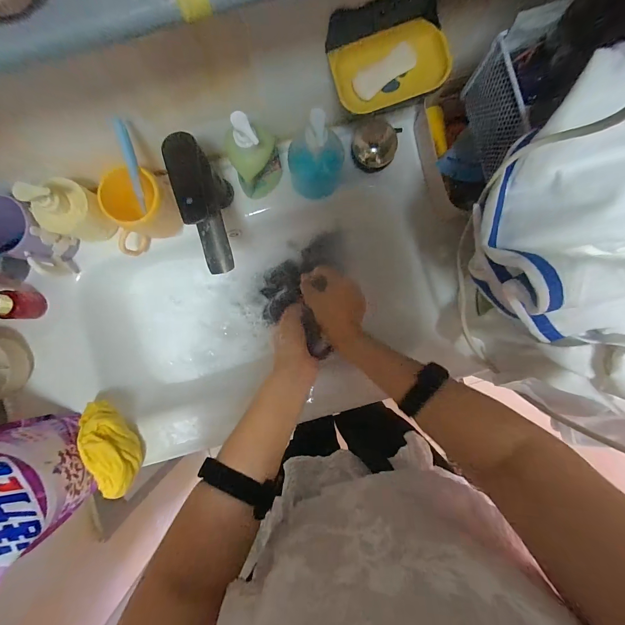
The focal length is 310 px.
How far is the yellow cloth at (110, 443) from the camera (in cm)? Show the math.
Opposite edges: (88, 403), (130, 487)
Physical size ≈ 14.9 cm
Size in pixels = sqrt((130 - 88)^2 + (487 - 403)^2) = 94 px
Distance from the camera = focal length * physical size / size in pixels = 310 * 14.9 / 94 = 49.1 cm
